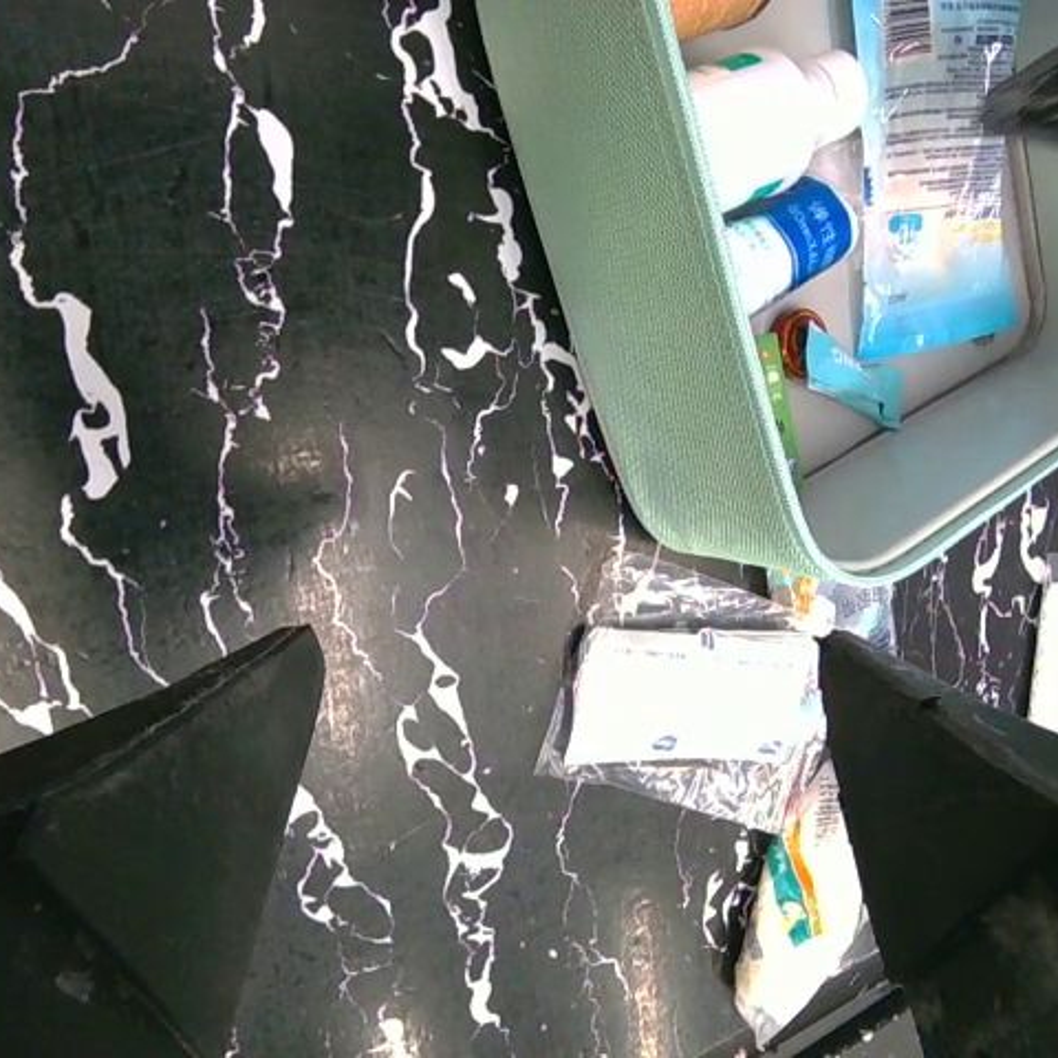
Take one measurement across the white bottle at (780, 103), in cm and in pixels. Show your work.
Actual size: about 3.9 cm
Edge pixels: (765, 49), (802, 176)
Apparent size = sqrt((802 - 765)^2 + (176 - 49)^2) = 132 px
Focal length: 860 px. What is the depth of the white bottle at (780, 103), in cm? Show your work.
Distance from the camera = focal length * actual size / apparent size = 860 * 3.9 / 132 = 25.4 cm
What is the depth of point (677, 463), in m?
0.268
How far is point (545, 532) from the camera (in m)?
0.297
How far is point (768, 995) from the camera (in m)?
0.371
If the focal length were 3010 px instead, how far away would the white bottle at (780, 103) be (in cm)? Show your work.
Distance from the camera = focal length * actual size / apparent size = 3010 * 3.9 / 132 = 88.9 cm
